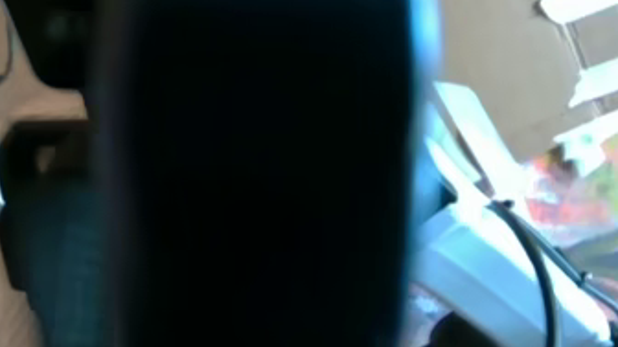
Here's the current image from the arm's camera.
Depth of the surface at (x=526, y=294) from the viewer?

346 mm

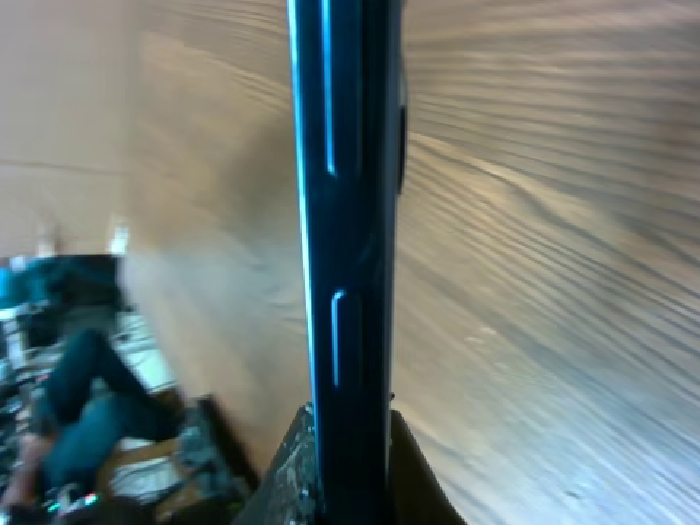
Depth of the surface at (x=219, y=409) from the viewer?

557 mm

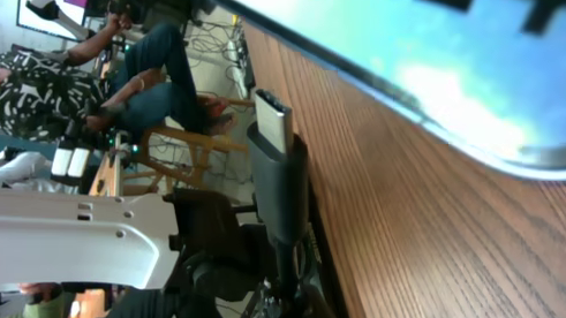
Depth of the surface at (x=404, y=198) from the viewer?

328 mm

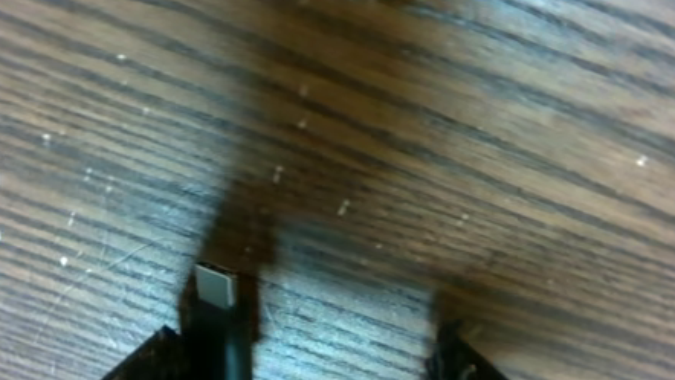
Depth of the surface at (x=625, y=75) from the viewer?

78 mm

